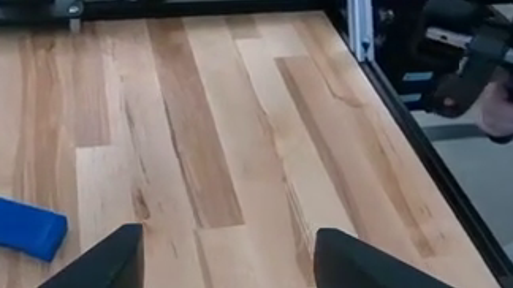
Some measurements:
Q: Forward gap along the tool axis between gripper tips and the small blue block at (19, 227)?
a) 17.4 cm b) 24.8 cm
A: b)
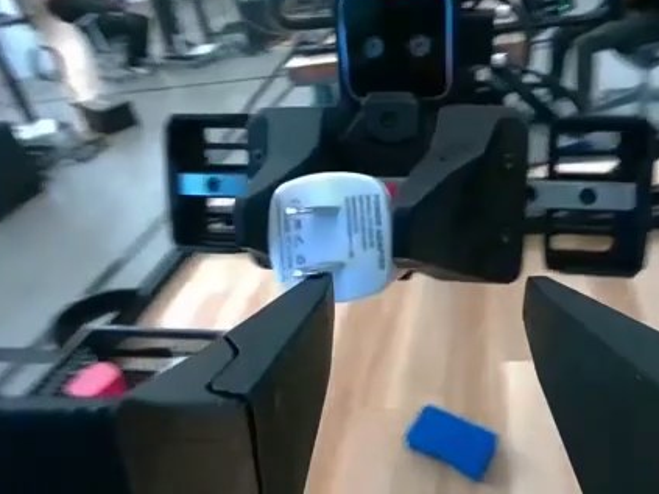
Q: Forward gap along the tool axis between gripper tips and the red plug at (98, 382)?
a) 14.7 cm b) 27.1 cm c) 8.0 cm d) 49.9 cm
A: b)
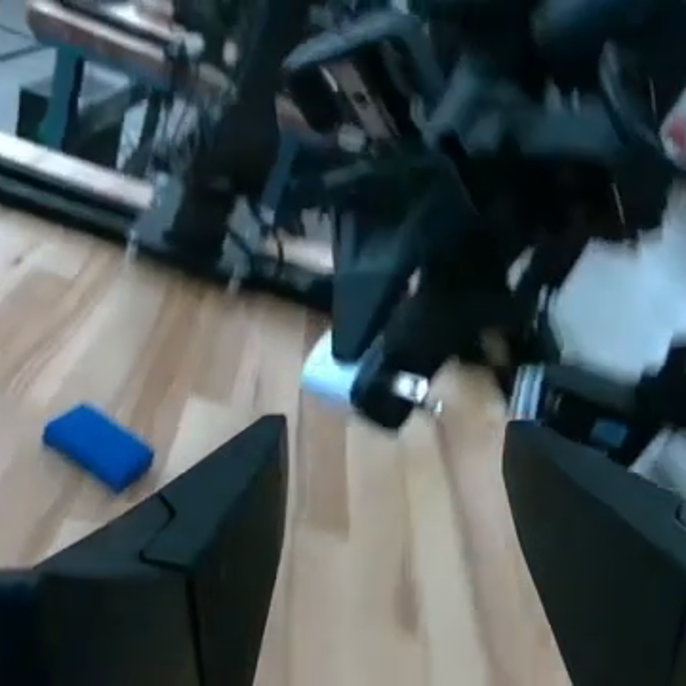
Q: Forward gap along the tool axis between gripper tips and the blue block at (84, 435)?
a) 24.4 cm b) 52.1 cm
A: a)
